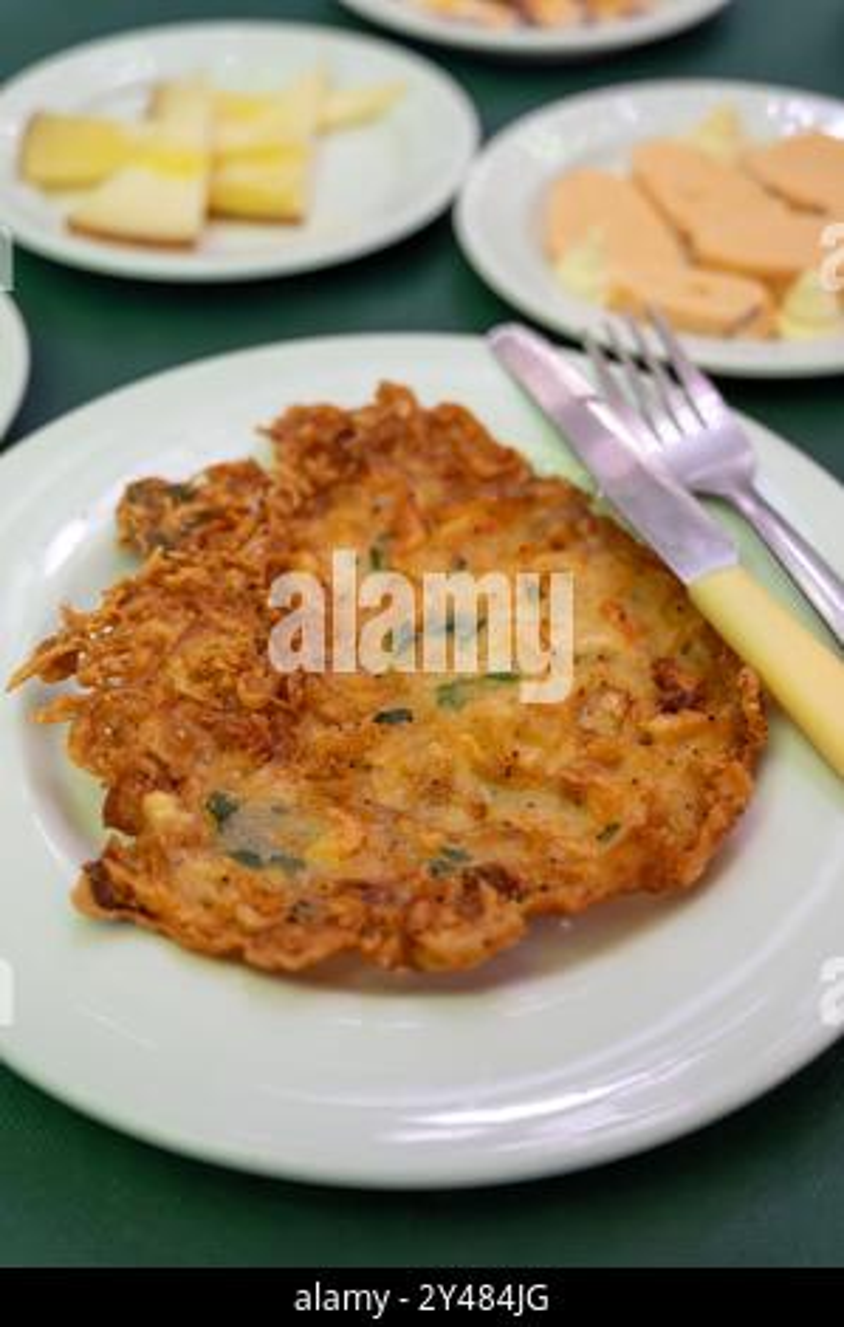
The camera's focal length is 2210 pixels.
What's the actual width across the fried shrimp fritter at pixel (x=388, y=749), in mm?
Approximately 167 mm.
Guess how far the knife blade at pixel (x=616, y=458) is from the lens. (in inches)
Approximately 22.1 in.
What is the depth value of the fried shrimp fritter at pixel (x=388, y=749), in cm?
Approximately 49.7 cm.
